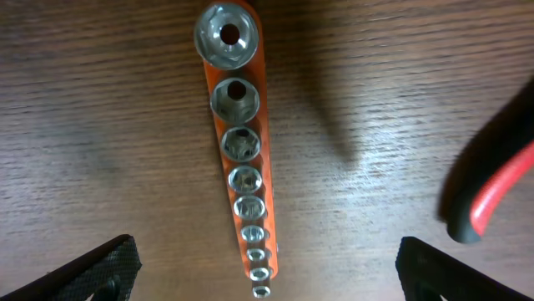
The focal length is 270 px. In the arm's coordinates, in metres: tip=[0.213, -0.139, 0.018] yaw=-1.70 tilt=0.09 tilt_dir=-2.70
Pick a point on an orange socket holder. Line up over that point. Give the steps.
Orange socket holder: pixel (251, 72)
Going straight down, the gripper lands at: (263, 230)
Offset right in the image ≈ -0.003 m
Offset up in the image ≈ 0.058 m
Image right, in the arm's axes = (cos(yaw), sin(yaw)) = (cos(-1.70), sin(-1.70)) = (-0.129, -0.992)
Image up, in the arm's axes = (-sin(yaw), cos(yaw)) = (0.992, -0.129)
Move = offset right * image right + offset up * image up = -0.003 * (-0.129, -0.992) + 0.058 * (0.992, -0.129) = (0.058, -0.005) m
Target = tip + move = (0.213, -0.139) + (0.058, -0.005) = (0.271, -0.144) m
Distance to move = sqrt(0.058^2 + (-0.005)^2) = 0.058 m
Lined up before the move (within 0.02 m)? 0.058 >= 0.02, so no
